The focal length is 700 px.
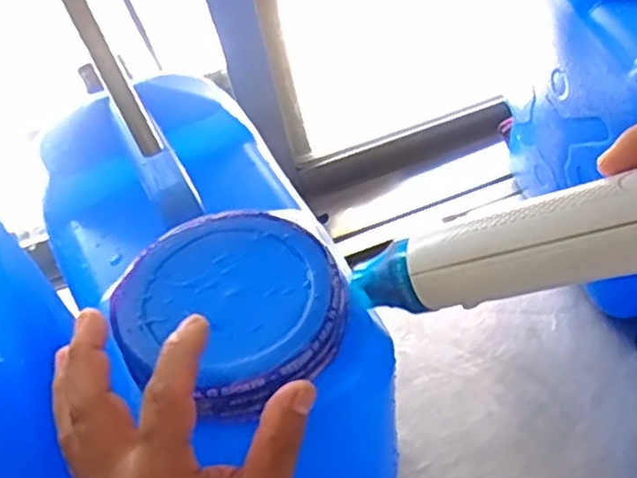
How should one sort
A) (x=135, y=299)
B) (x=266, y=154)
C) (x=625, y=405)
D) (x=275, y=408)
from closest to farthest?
(x=275, y=408)
(x=135, y=299)
(x=266, y=154)
(x=625, y=405)

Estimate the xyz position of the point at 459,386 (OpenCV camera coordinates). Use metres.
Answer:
(0.158, 0.166, 0.773)

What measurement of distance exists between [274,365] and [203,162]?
224mm

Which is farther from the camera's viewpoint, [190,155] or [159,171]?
[190,155]

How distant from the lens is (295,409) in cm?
34.6

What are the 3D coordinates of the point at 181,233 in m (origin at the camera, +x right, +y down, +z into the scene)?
(-0.078, -0.003, 0.421)

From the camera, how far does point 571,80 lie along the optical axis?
0.650 m

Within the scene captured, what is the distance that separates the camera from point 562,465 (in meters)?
0.712

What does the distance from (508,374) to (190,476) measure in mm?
527

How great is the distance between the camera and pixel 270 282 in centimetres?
39.8

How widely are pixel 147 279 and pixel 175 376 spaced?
0.087 metres

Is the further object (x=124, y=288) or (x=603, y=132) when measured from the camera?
(x=603, y=132)

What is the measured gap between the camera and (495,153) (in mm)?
937

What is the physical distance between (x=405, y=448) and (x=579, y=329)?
243mm

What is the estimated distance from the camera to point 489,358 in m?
0.786

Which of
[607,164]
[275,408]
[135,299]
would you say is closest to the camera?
[607,164]

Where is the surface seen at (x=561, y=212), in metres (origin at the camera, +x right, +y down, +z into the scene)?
(0.105, -0.011, 0.293)

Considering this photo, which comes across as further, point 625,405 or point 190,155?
point 625,405

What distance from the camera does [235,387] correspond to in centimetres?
35.4

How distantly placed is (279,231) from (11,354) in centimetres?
21.2

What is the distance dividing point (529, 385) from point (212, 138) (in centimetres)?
45.1

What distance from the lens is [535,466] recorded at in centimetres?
72.0

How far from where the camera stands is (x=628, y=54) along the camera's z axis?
0.578m
